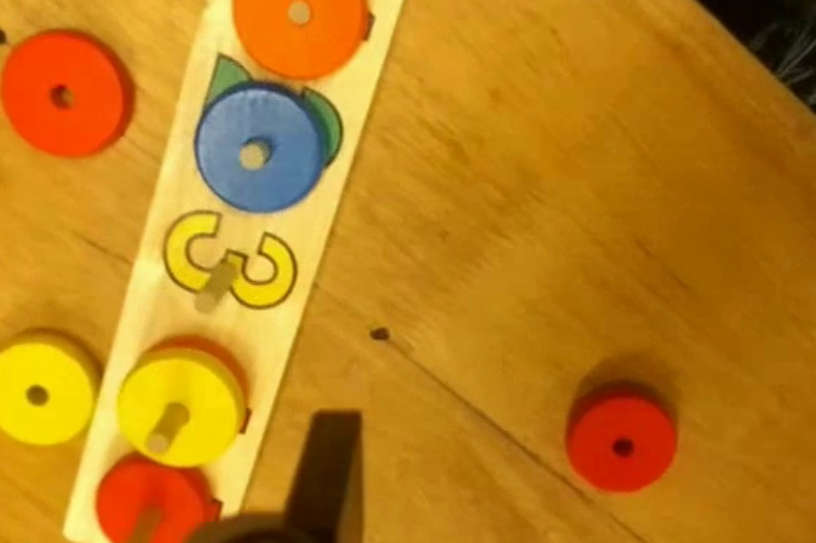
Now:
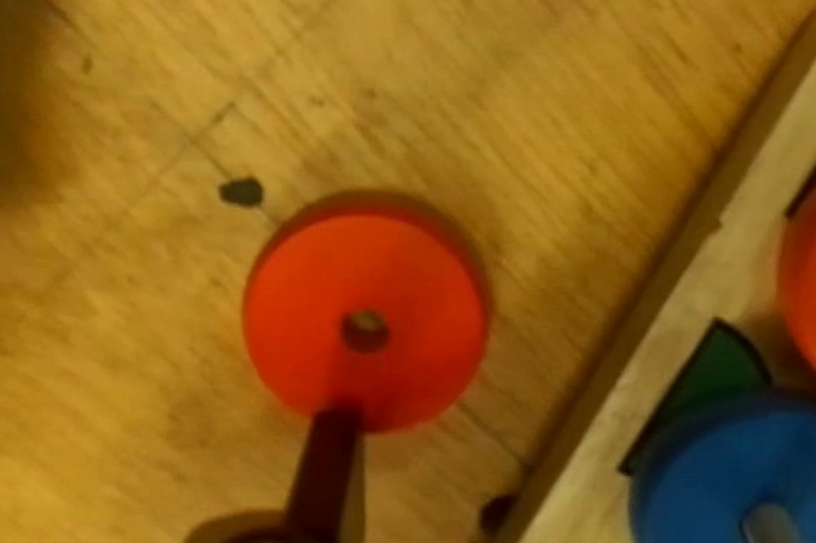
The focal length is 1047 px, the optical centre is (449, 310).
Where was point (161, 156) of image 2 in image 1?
out of view
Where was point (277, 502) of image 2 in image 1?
[45, 211]
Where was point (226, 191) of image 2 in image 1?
out of view
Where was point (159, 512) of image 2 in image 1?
out of view
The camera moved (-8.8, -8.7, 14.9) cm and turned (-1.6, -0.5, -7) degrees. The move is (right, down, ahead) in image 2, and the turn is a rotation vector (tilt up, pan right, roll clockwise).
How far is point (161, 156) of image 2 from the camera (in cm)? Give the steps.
Same point in image 1: out of view, so can't triangulate
Depth: about 15.5 cm
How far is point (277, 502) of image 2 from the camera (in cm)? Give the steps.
Same point in image 1: (45, 211)
Lens distortion: small
Without the rotation = (45, 211) rotated by (1.6, 0.5, 7) degrees = (71, 134)
Disparity in y = 134 - 502 = -368 px
Pixels from centre = 134 - 310 = -176 px
Depth = (focal length * move down - pixels from centre * move ahead) / disparity = (1047 * (-8.7) - (-176) * 14.9) / (-368) = (-9108.9 - (-2622.4)) / (-368) = -6486.5 / (-368) = 17.6 cm
